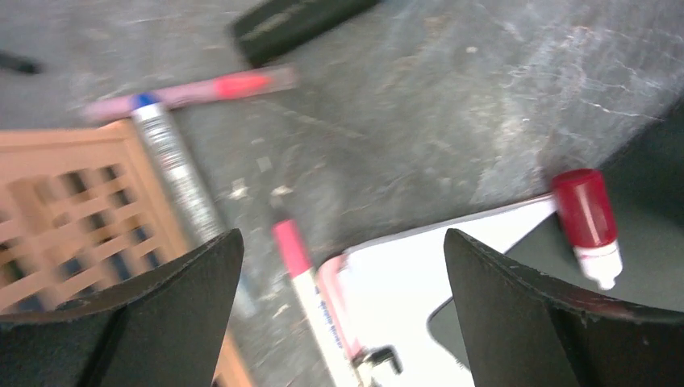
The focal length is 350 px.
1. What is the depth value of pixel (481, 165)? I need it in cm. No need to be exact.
18 cm, roughly.
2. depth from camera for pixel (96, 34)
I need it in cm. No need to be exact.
Roughly 19 cm.
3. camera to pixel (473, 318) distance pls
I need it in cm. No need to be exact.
About 12 cm.
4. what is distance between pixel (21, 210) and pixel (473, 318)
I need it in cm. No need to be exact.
Best guess: 17 cm.
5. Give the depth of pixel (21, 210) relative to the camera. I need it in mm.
It's roughly 129 mm from the lens.
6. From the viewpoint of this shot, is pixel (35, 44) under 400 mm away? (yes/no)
yes
